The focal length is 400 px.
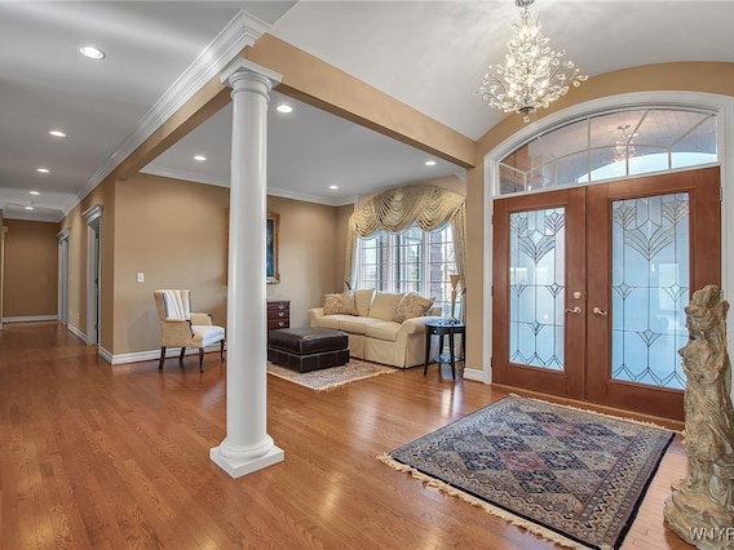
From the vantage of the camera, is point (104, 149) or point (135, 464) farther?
point (104, 149)

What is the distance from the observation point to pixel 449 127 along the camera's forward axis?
4.23m

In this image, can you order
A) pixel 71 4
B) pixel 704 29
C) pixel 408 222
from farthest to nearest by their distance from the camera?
pixel 408 222 → pixel 704 29 → pixel 71 4

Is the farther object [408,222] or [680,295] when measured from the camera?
[408,222]

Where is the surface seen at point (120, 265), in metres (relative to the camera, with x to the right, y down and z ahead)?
(-3.27, -0.13, 5.14)

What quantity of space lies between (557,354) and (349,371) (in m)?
2.36

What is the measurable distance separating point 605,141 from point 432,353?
3.26 meters

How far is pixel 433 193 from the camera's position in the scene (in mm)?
6234

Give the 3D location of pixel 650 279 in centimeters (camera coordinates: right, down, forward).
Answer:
(246, 4, 355)

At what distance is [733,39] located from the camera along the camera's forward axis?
2.99 metres

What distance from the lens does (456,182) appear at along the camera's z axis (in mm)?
6038

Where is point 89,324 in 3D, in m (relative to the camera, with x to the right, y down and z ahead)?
(-4.69, 0.84, 6.54)

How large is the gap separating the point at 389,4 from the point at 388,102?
2.85ft

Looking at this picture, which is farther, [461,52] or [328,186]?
[328,186]

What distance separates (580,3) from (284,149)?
3210 mm

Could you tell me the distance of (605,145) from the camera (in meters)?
3.85

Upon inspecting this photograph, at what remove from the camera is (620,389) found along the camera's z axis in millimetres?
3648

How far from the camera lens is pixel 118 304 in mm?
5131

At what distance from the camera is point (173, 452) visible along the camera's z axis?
2.61 metres

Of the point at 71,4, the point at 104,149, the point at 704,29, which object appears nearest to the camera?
the point at 71,4

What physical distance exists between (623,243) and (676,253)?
0.39 m

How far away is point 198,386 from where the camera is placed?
4.18 meters

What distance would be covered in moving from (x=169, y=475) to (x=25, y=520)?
660 mm
